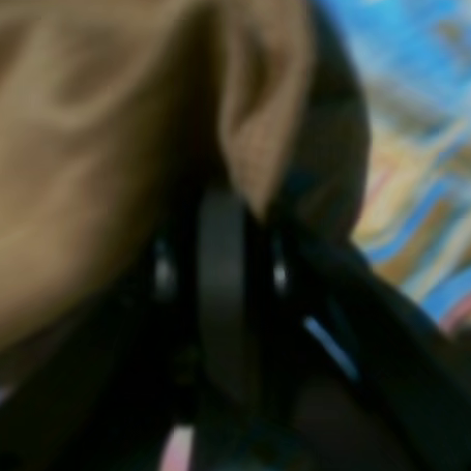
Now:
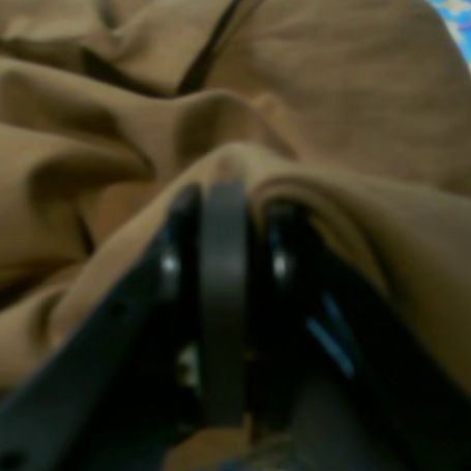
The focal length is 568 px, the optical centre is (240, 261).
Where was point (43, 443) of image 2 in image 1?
on the gripper
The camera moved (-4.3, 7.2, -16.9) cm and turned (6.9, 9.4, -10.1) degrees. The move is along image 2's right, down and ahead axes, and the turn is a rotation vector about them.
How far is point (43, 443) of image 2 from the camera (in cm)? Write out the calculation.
Match in image 1: it moves with the camera, so can't triangulate
Depth ≈ 6.0 cm
